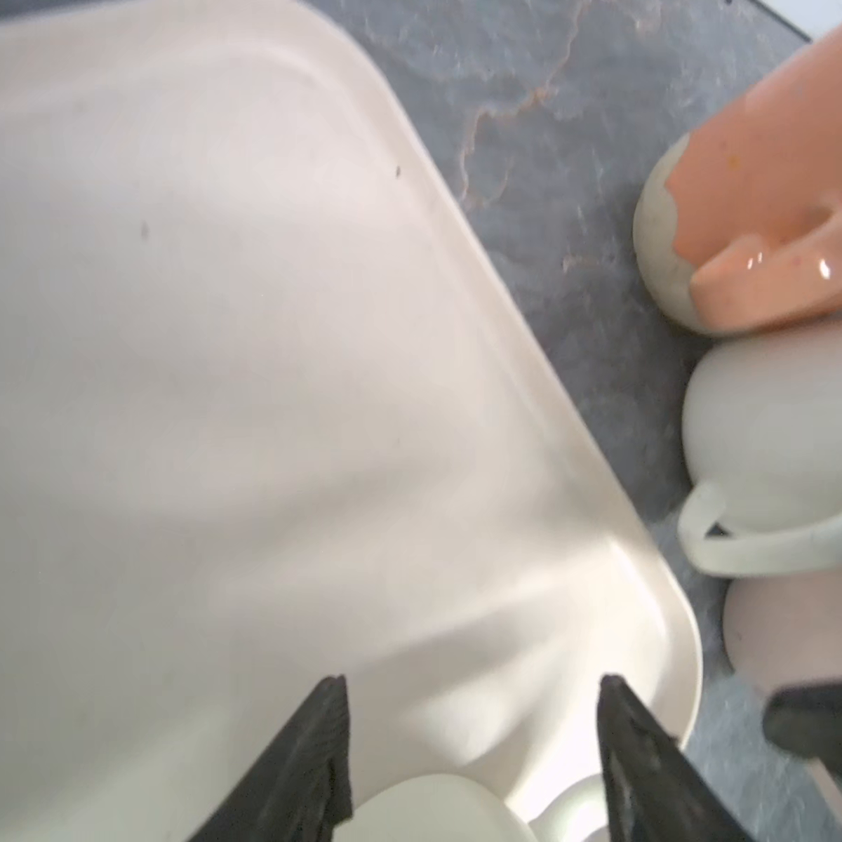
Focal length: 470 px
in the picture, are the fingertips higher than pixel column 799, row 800 Yes.
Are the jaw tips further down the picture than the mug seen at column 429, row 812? No.
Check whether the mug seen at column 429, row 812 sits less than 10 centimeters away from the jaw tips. Yes.
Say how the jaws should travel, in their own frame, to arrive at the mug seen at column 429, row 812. 1.1 centimeters to the left, 6.3 centimeters down and 1.2 centimeters forward.
